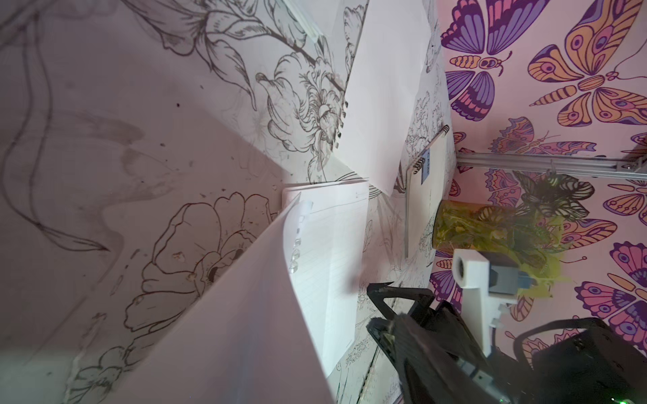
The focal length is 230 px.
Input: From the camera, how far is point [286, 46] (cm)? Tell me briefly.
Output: The depth is 15.2 cm.
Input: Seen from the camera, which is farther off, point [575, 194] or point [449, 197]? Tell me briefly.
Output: Looks like point [449, 197].
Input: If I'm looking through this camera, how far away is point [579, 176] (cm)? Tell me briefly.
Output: 62.8 cm.
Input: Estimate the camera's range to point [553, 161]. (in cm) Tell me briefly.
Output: Around 65.2 cm.
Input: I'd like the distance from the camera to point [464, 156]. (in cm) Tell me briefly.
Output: About 77.8 cm.
